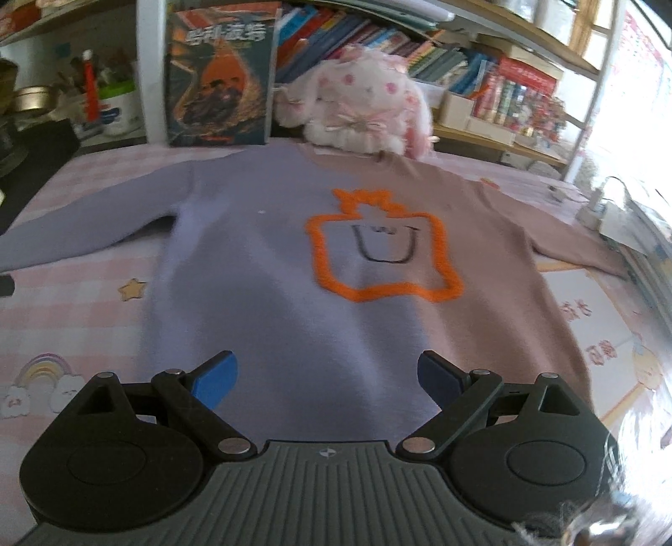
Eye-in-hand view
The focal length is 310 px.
Prompt: Depth estimate for the spot at pixel (503, 322), please.
A. 24 centimeters
B. 16 centimeters
Response: A

Prompt: Depth estimate for the spot at pixel (455, 257), please.
A. 41 centimeters
B. 20 centimeters
C. 57 centimeters
D. 29 centimeters
Response: D

Prompt: Depth estimate for the spot at pixel (231, 21), please.
A. 32 centimeters
B. 50 centimeters
Response: A

Prompt: Depth estimate for the spot at pixel (210, 240), please.
A. 39 centimeters
B. 26 centimeters
Response: B

Prompt: Depth estimate for the spot at pixel (256, 46), please.
A. 34 centimeters
B. 52 centimeters
C. 23 centimeters
D. 15 centimeters
Response: A

Prompt: Depth estimate for the spot at pixel (306, 34), please.
A. 26 centimeters
B. 42 centimeters
Response: B

Prompt: The spot at pixel (107, 393) — depth?
A. 7 centimeters
B. 4 centimeters
Response: A

